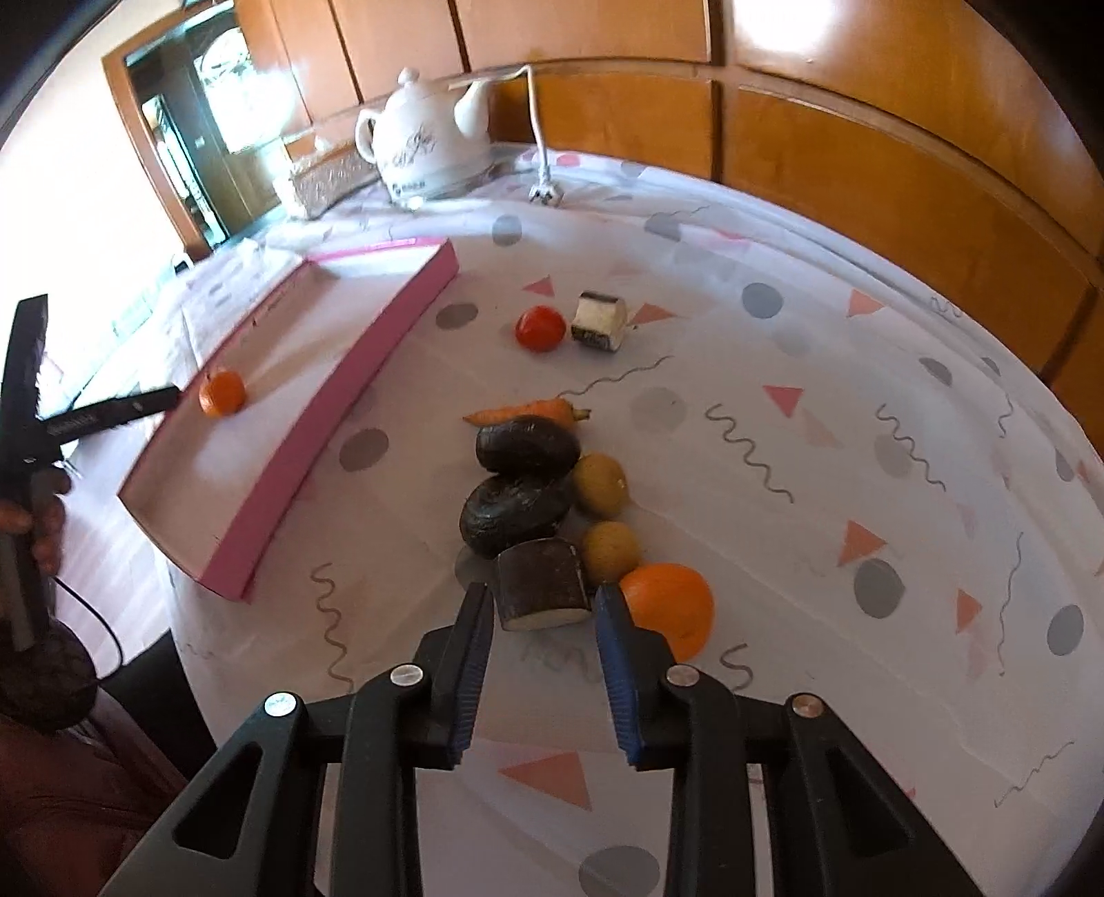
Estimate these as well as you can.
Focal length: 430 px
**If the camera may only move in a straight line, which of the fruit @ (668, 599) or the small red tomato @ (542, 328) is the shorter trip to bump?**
The fruit

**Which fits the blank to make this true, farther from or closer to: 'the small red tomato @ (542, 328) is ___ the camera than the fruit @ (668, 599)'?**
Farther from

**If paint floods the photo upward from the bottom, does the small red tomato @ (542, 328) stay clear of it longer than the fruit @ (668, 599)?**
Yes

